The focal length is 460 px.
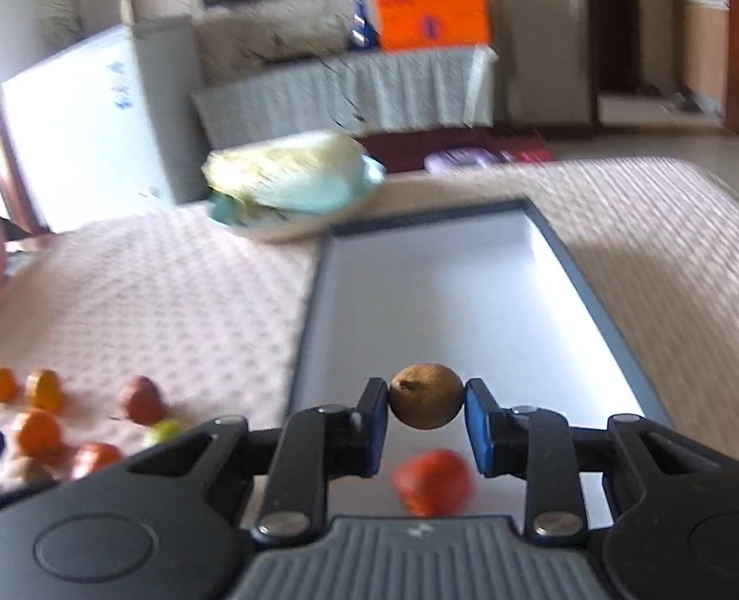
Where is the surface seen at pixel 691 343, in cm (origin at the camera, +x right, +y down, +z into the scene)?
(20.7, 3.1, 25.1)

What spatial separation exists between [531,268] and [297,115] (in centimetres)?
164.0

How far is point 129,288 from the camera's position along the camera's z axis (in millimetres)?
459

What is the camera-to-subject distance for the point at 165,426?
25.2 centimetres

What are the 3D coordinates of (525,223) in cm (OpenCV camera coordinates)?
(13.2, -6.5, 37.8)

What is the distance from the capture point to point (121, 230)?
61.0 cm

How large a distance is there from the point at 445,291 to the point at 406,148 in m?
1.549

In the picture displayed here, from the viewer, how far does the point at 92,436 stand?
0.929ft

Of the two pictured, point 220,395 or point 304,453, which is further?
point 220,395

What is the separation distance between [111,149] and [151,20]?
0.568 metres

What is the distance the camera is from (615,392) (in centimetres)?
22.2

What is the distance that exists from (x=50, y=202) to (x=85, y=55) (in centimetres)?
79.4

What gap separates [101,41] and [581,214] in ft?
6.159

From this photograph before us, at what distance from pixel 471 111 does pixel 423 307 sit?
5.029 feet

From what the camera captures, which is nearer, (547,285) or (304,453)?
(304,453)

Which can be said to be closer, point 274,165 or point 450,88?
point 274,165

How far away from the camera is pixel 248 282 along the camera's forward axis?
0.420m

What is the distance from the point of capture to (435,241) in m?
0.389

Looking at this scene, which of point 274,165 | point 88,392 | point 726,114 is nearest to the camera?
point 88,392

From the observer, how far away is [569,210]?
428 millimetres

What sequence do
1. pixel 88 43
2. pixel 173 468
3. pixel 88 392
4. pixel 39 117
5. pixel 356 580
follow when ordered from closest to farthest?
1. pixel 356 580
2. pixel 173 468
3. pixel 88 392
4. pixel 88 43
5. pixel 39 117

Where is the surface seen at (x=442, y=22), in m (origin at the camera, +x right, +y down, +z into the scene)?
(0.245, -1.009, 1.472)

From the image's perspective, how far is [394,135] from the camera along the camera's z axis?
5.756 feet
